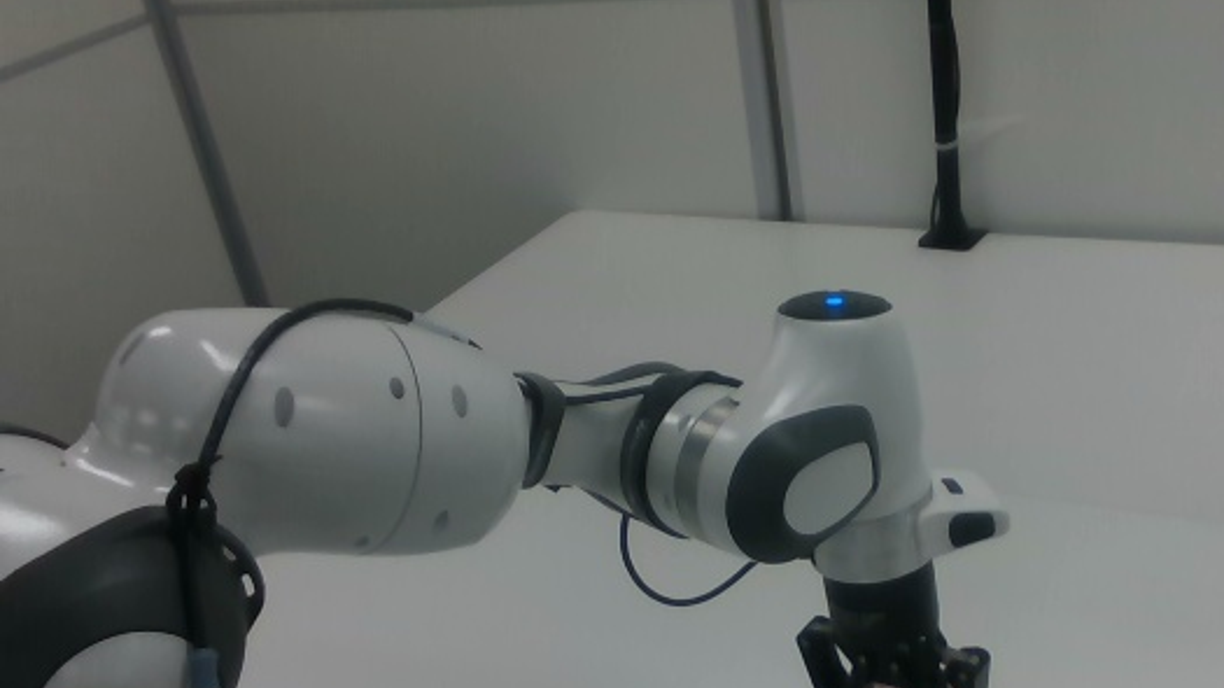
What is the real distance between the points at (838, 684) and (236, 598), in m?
0.543
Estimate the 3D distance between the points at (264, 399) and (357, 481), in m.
0.053
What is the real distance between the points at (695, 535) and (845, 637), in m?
0.159
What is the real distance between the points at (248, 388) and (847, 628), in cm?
46.7
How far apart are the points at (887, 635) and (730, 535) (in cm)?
17.4
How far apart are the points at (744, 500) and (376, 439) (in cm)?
24.2
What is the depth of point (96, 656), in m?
0.505
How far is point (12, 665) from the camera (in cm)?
49.8
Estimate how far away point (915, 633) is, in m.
0.931
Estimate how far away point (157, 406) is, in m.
0.565
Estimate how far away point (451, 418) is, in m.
0.627
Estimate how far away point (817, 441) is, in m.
0.796
